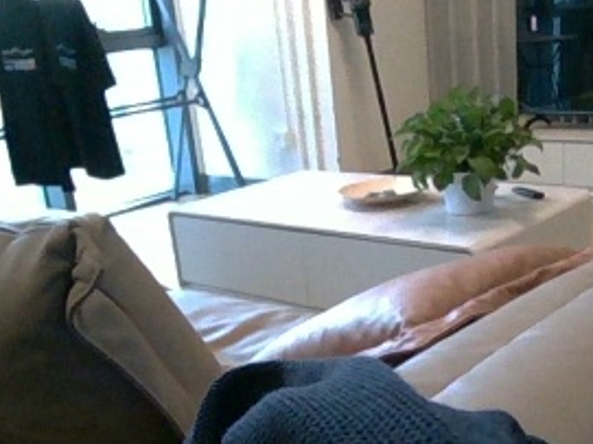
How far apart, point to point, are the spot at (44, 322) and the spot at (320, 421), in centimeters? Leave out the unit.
59.4
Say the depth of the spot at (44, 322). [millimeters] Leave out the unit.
643
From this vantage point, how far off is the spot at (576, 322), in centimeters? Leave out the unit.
82.6
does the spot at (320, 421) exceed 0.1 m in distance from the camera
No
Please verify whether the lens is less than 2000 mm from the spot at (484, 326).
Yes
